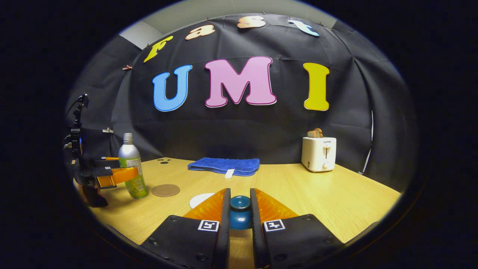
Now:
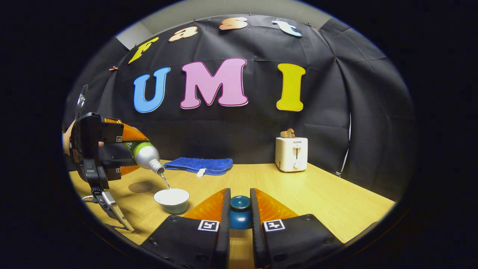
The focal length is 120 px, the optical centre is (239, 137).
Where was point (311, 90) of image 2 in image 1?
[335, 90]
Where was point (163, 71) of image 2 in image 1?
[184, 69]
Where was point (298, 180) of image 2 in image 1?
[326, 180]
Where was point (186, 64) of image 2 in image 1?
[209, 61]
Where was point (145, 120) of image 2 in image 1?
[168, 119]
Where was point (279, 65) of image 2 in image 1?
[304, 65]
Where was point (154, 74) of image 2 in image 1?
[175, 72]
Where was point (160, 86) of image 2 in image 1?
[183, 84]
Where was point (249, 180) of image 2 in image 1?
[280, 180]
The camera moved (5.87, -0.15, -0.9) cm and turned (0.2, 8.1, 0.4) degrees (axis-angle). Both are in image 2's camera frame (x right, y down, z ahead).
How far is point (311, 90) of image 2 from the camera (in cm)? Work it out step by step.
Match in image 1: (335, 90)
Lens distortion: too large to triangulate
Depth by eye ≈ 50.7 cm
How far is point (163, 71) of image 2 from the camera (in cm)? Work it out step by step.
Match in image 1: (184, 69)
Lens distortion: too large to triangulate
Depth by eye ≈ 53.3 cm
